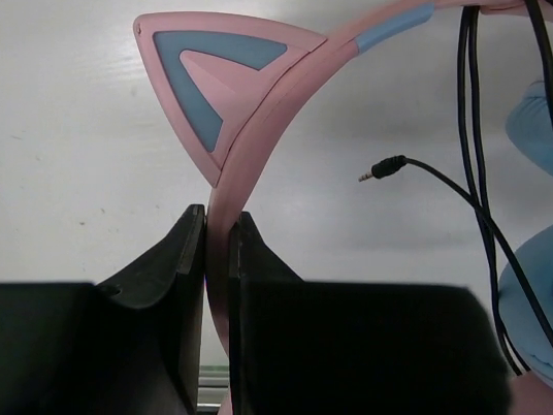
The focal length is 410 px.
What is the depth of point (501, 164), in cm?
29.4
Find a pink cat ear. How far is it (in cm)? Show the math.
Position in the image: (214, 64)
Endpoints: (142, 15), (259, 104)
Size in pixels = sqrt((259 - 142)^2 + (104 - 15)^2) = 147 px
Physical size: about 4.0 cm
Distance from the camera = focal length * physical size / size in pixels = 410 * 4.0 / 147 = 11.2 cm
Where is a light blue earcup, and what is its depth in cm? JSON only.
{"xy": [542, 255], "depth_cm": 16.9}
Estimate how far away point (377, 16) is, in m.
0.106
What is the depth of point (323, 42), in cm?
10.9
